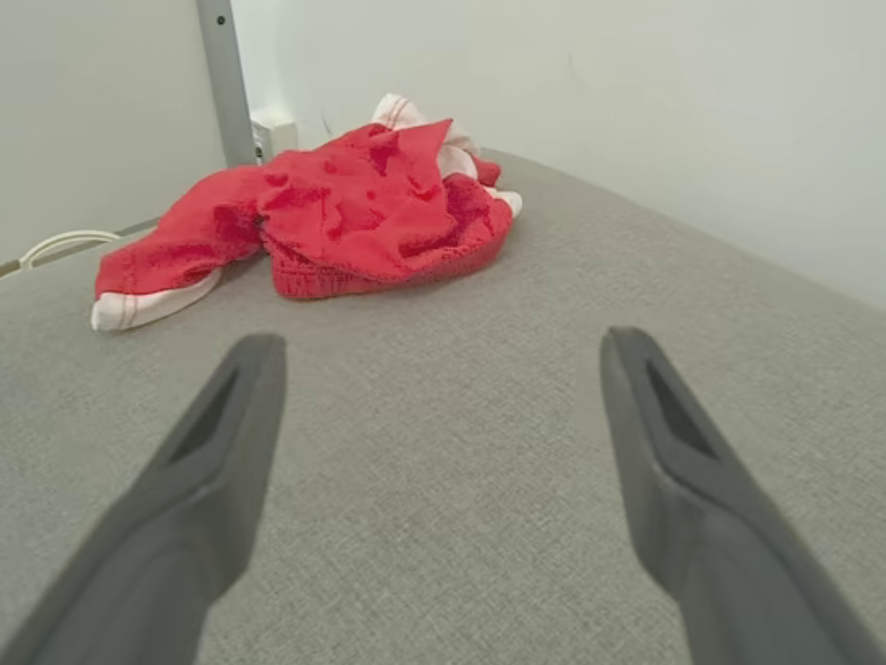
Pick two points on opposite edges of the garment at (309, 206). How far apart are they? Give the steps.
Actual span: about 21.6 cm
Edge pixels: (148, 235), (500, 172)
Apparent span = sqrt((500 - 148)^2 + (235 - 172)^2) = 358 px
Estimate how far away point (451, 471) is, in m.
0.299
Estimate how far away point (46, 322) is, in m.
0.419
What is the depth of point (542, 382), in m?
0.340
